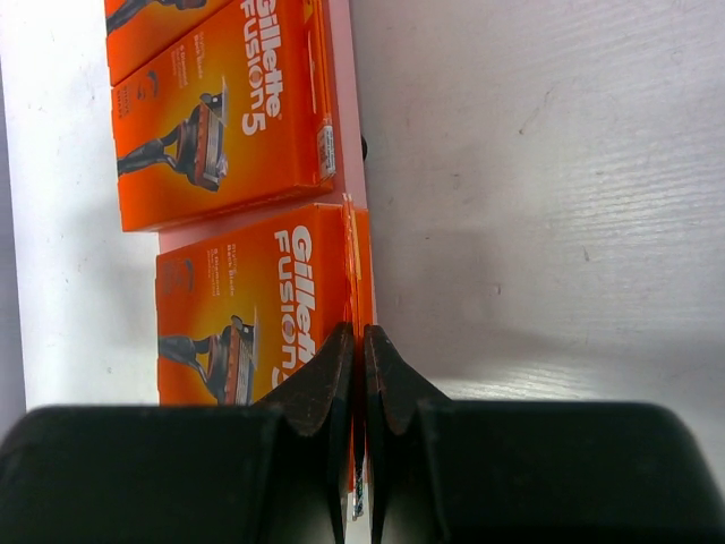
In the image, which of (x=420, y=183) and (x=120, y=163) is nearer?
(x=420, y=183)

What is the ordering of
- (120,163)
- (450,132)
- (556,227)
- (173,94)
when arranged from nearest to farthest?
(556,227) → (450,132) → (173,94) → (120,163)

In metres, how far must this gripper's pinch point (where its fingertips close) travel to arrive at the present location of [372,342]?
0.030

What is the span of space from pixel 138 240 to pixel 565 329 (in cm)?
35.3

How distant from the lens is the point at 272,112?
20.2 centimetres

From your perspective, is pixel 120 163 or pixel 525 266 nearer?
pixel 525 266

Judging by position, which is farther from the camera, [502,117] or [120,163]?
[120,163]

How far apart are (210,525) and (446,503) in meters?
0.016

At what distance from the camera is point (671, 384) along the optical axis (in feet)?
0.517

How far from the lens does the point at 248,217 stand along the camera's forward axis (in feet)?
0.821

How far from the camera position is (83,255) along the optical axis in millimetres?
471

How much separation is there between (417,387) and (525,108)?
143 mm

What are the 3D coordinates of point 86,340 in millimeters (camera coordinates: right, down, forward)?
(-295, 75, 476)

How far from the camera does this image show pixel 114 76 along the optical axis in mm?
294

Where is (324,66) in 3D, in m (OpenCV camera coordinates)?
(-0.015, -0.086, 0.186)

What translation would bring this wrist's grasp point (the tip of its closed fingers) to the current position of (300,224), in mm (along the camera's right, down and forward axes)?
(-18, -34, 5)

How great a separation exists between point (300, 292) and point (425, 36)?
141 mm

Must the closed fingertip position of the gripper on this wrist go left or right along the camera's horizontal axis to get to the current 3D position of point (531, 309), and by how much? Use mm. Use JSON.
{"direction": "right", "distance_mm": 75}

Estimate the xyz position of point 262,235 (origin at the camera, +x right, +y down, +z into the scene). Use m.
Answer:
(-0.039, -0.014, 0.176)

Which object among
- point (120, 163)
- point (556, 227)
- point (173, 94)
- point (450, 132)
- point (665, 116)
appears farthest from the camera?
point (120, 163)

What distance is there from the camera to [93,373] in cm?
46.9

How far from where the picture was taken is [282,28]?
0.195 metres

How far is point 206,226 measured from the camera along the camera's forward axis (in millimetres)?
274

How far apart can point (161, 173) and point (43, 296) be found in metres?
0.415

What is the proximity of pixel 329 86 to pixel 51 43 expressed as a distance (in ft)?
1.604

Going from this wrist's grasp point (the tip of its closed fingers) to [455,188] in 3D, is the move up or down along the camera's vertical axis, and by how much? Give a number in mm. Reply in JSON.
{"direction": "up", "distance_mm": 56}

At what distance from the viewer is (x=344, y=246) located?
0.151 m
